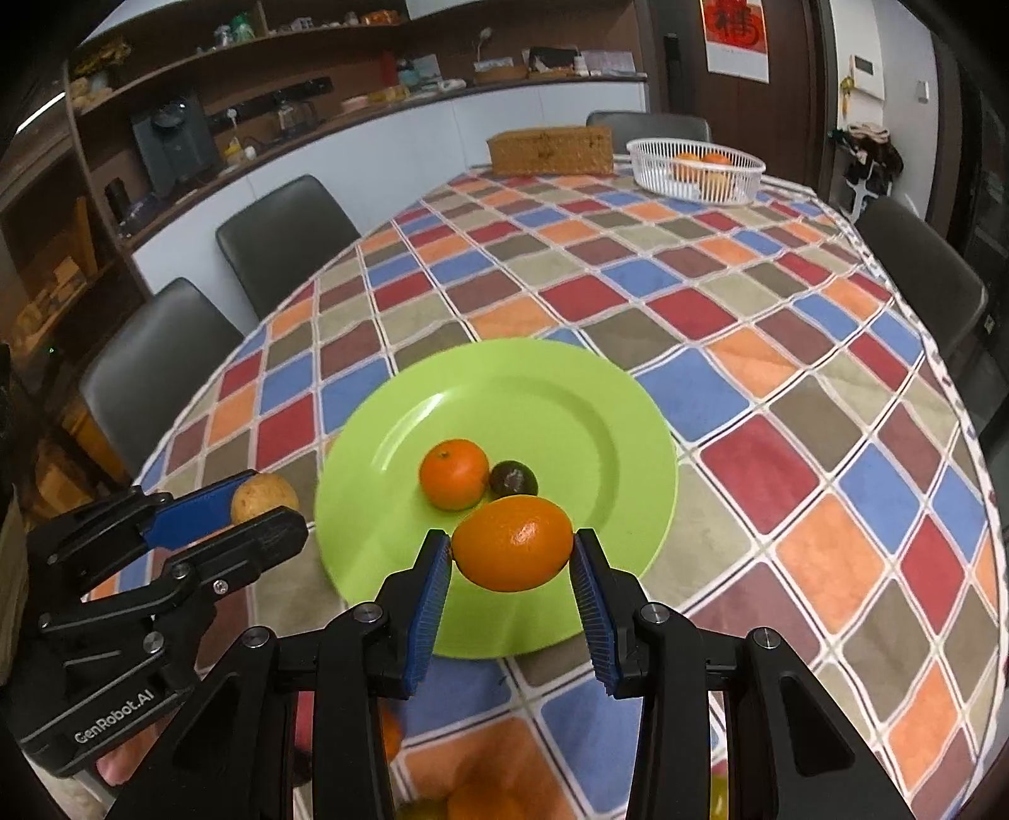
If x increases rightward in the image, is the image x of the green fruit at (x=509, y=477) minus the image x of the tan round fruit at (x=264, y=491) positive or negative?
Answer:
positive
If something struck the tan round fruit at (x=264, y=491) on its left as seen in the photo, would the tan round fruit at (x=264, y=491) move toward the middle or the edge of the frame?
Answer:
the middle
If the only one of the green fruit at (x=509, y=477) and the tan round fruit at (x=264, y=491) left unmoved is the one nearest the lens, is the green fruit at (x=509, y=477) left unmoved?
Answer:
no
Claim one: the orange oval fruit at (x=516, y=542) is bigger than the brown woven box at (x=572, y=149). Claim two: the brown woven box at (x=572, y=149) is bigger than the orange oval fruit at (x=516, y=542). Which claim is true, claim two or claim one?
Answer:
claim two
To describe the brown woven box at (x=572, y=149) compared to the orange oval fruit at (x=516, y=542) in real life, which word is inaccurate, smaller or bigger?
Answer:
smaller
